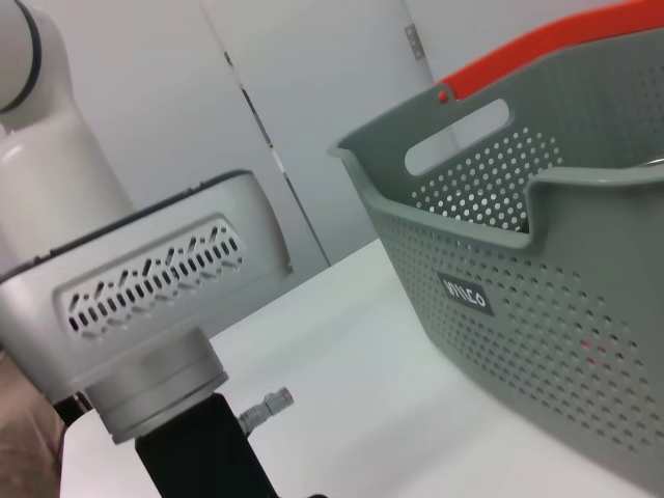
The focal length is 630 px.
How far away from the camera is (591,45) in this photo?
20.56 inches

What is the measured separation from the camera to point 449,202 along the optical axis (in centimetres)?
55.6

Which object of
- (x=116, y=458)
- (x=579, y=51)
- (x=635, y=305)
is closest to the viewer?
(x=635, y=305)

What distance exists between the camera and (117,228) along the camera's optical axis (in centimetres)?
24.7

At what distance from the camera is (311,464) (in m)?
0.475

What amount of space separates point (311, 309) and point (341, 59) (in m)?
0.338

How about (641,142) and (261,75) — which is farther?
(261,75)

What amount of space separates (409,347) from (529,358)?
20.9 cm

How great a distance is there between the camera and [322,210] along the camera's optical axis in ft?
2.914

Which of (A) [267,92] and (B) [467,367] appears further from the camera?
(A) [267,92]

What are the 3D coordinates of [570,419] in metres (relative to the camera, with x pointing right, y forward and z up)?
(0.129, 0.352, -0.093)

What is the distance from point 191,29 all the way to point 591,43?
476mm

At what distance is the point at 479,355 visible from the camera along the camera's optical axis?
42.1 centimetres

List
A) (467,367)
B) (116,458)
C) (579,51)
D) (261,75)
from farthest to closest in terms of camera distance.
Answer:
(261,75) > (116,458) > (579,51) > (467,367)

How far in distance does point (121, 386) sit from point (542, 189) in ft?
0.616

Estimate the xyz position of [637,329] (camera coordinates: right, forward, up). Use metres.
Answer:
(0.123, 0.261, -0.032)

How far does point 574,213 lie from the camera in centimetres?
25.0

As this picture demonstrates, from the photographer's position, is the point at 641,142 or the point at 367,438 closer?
the point at 367,438

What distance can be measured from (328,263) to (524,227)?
406 millimetres

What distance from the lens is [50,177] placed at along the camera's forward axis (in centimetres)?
27.6

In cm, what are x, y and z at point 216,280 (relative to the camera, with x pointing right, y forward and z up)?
(-4.9, 25.4, -1.2)

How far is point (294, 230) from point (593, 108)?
1.482 ft

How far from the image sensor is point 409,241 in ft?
1.410
